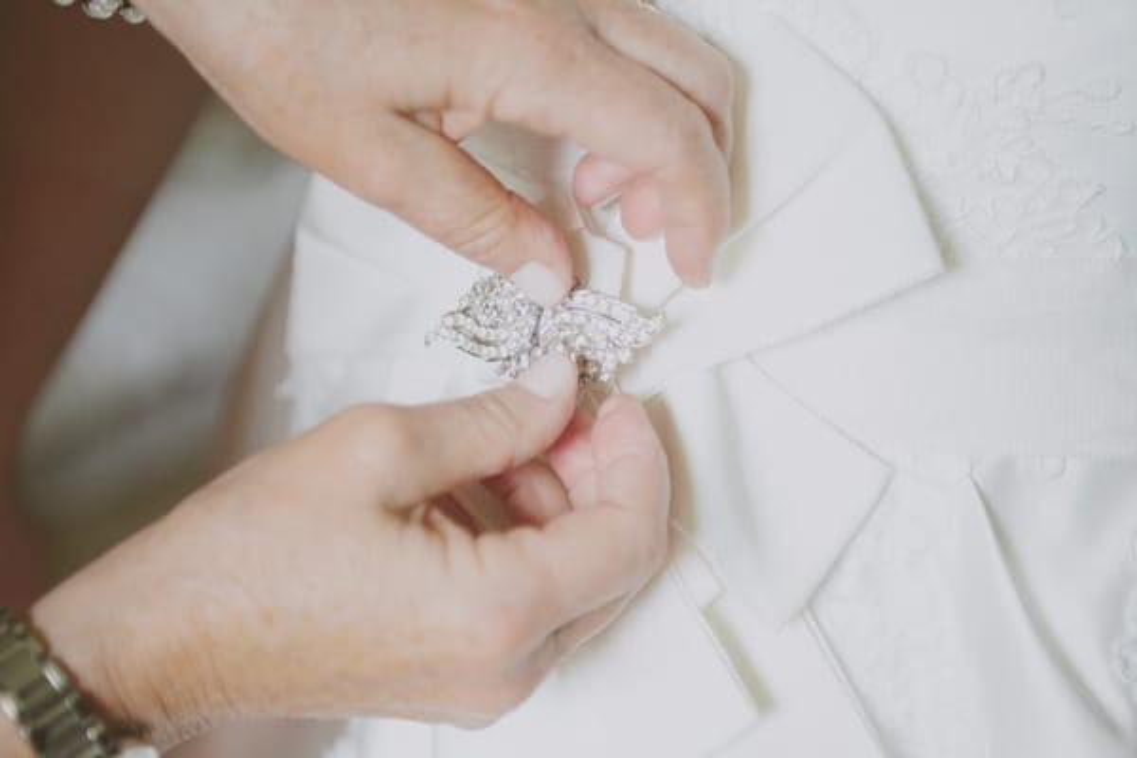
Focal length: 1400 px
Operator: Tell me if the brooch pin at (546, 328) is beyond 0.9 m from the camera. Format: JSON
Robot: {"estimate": false}
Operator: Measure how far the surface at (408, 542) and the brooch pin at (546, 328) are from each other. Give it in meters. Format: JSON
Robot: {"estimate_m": 0.079}
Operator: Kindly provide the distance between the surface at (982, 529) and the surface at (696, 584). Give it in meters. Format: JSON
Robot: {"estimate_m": 0.081}
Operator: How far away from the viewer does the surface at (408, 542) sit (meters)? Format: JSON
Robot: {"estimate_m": 0.341}
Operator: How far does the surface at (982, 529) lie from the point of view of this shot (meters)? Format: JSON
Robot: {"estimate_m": 0.387}
